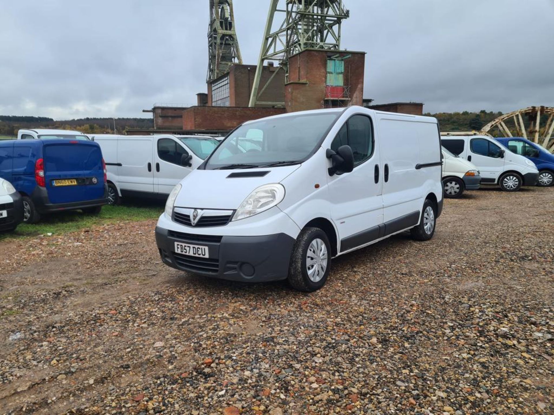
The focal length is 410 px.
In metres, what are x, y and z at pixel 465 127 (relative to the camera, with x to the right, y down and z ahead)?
(21.19, -8.96, 45.97)

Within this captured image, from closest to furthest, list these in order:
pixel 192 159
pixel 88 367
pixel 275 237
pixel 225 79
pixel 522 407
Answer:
pixel 522 407 < pixel 88 367 < pixel 275 237 < pixel 192 159 < pixel 225 79

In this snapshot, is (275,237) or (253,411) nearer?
(253,411)

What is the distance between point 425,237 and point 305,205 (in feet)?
11.3

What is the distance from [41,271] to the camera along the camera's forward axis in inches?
217

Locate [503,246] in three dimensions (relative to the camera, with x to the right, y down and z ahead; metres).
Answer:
(3.51, 0.60, 6.33)

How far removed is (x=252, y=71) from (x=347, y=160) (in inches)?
1789

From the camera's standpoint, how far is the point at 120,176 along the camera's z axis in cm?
1071

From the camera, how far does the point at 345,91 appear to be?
3538 cm

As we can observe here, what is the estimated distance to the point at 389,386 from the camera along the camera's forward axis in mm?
2725

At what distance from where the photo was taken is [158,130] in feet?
89.4

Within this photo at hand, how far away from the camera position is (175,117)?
54094mm

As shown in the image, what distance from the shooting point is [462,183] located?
41.8 feet

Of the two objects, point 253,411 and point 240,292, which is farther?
point 240,292

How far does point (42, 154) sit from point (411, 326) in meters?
7.59

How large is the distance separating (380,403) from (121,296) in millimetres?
3045

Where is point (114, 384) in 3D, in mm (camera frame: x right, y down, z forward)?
(-1108, 1215, 2799)

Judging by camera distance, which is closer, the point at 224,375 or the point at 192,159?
the point at 224,375

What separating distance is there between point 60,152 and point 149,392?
7050 millimetres

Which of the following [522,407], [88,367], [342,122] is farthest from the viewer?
[342,122]

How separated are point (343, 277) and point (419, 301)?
105 centimetres

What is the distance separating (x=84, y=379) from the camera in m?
2.86

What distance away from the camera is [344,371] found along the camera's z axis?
9.55ft
